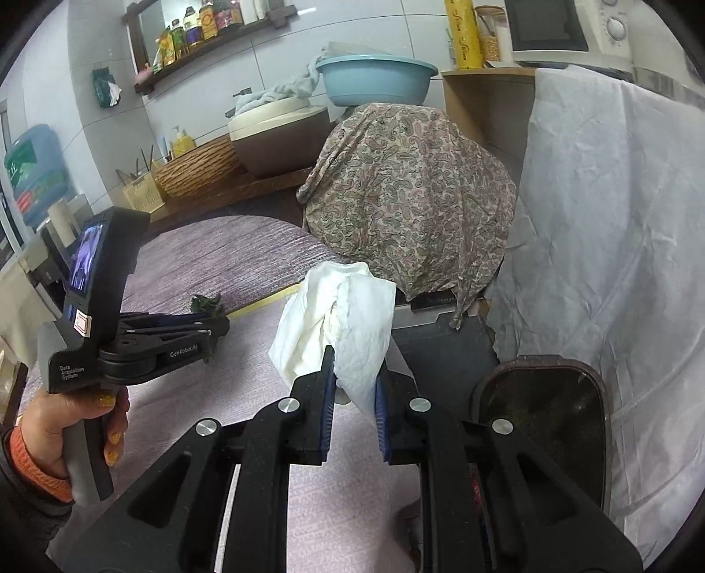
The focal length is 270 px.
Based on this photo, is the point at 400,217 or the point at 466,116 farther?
the point at 466,116

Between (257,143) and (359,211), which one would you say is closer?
(257,143)

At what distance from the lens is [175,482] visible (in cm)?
4.5

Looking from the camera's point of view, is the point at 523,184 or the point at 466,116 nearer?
the point at 523,184

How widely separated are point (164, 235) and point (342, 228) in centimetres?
45.2

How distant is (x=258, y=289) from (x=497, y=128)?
1061 millimetres

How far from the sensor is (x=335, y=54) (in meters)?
0.54

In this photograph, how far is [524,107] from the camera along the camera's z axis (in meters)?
0.59

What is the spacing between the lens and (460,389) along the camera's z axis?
2.655 ft

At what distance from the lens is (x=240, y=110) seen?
1.806 ft

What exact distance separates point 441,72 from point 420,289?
2.790 ft

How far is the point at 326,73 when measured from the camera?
0.57m

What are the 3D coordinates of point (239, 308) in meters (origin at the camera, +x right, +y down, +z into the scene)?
(-0.117, 0.025, 0.261)

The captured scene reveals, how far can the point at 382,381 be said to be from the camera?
0.10m

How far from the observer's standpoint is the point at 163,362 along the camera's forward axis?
0.418ft

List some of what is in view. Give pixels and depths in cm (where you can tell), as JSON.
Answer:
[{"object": "wicker basket", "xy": [198, 172], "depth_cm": 64.6}, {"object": "crumpled white tissue", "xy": [339, 318]}, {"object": "white sheet", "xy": [617, 221]}, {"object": "blue basin", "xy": [375, 79], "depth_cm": 53.4}, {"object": "dark trash bin", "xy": [551, 423], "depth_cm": 33.5}, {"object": "leaf", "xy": [205, 303], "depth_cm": 26.3}]

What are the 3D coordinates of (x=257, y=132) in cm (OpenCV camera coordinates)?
(-22.5, -35.2, 53.2)

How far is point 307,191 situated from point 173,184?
0.44 m
